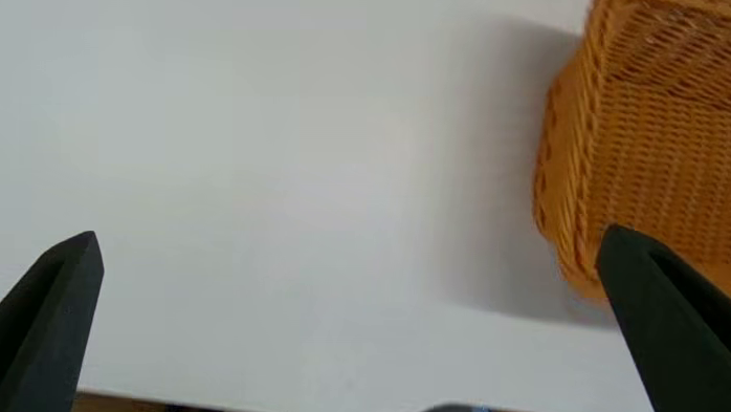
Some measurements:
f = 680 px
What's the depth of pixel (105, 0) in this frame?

0.412 metres

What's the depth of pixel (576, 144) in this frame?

0.412 metres

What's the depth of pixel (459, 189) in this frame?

0.485 metres

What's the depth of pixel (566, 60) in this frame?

0.521 metres

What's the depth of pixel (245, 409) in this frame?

0.422 metres

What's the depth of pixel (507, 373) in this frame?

0.489 metres

